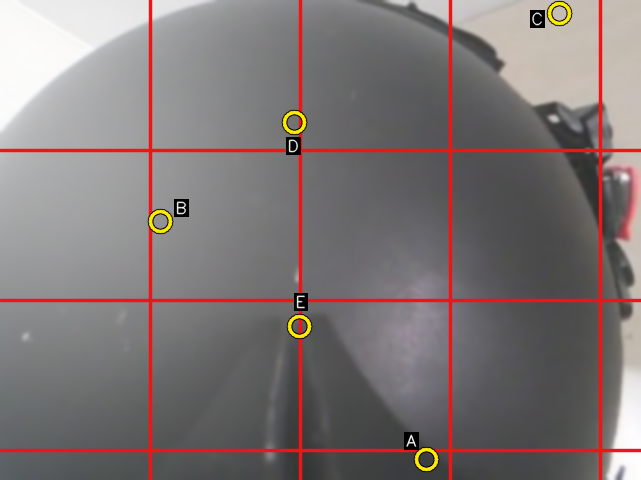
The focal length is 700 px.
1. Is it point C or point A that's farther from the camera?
point C
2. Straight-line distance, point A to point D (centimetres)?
6 cm
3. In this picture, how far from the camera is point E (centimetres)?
11 cm
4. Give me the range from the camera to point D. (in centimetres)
12 cm
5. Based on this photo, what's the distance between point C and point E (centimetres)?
63 cm
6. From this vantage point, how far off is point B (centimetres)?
11 cm
